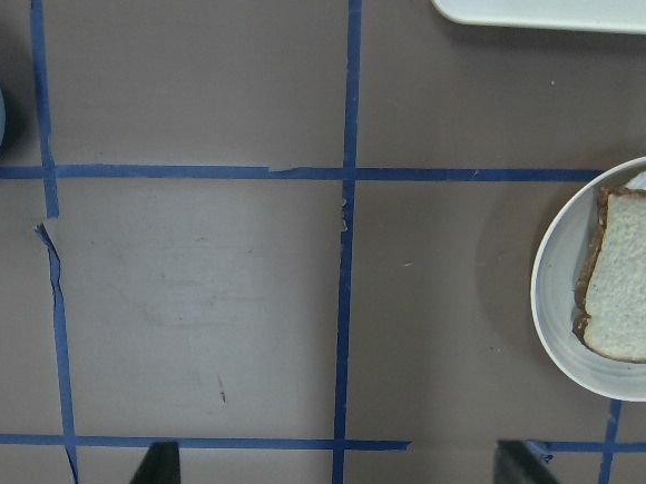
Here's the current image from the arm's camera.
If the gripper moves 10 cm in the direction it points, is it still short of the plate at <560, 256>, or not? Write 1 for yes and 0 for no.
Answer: 1
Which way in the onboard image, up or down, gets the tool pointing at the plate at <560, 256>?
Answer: Go up to aim at the plate at <560, 256>.
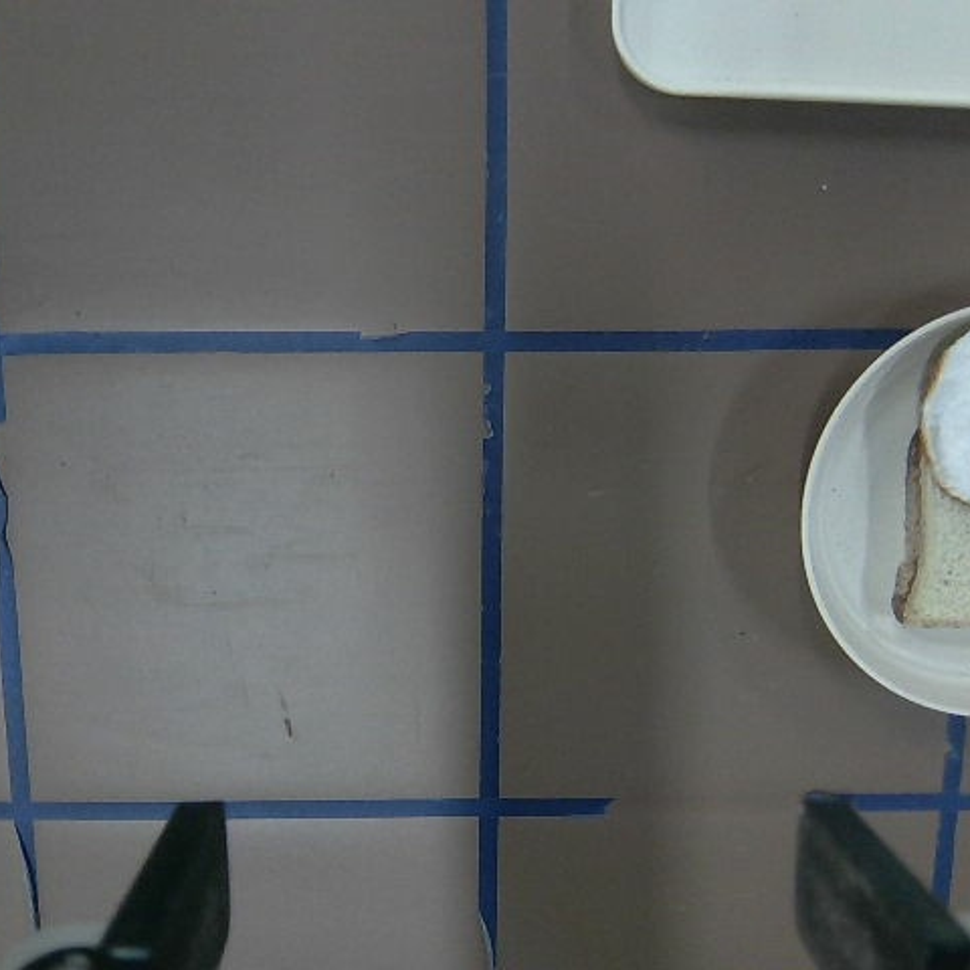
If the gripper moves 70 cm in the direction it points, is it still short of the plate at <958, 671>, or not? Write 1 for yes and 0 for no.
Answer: 0
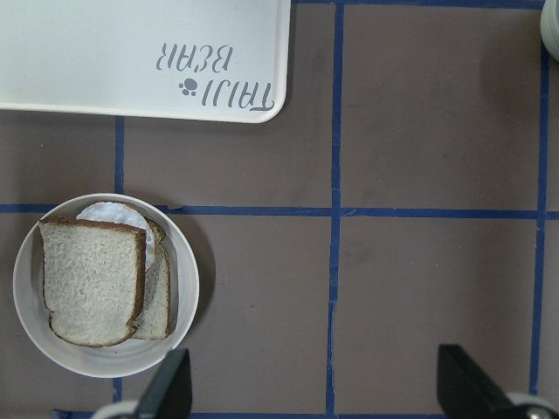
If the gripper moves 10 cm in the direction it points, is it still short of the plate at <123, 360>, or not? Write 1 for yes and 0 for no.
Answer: 1
